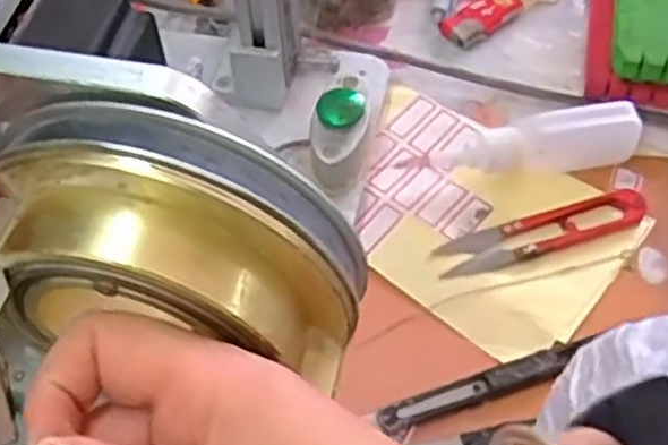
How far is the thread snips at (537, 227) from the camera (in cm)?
41.8
